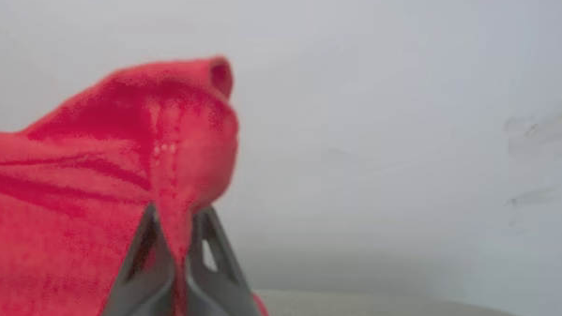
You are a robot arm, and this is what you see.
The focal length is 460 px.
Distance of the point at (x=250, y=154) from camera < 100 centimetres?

yes

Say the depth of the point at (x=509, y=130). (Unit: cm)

It's about 50.5 centimetres away.

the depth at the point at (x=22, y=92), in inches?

That's 16.3 inches.

